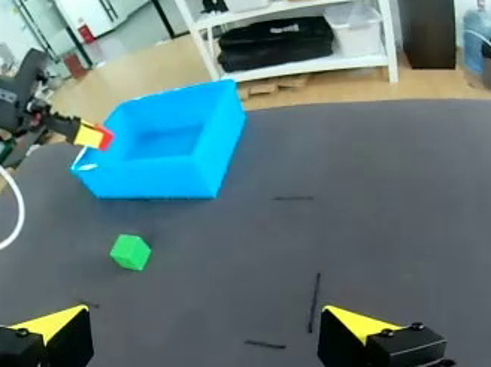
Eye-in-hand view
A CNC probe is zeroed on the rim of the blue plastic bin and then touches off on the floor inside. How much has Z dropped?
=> 2.8 in
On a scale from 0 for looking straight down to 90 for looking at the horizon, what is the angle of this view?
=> 47 degrees
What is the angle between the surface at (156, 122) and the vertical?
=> 6 degrees
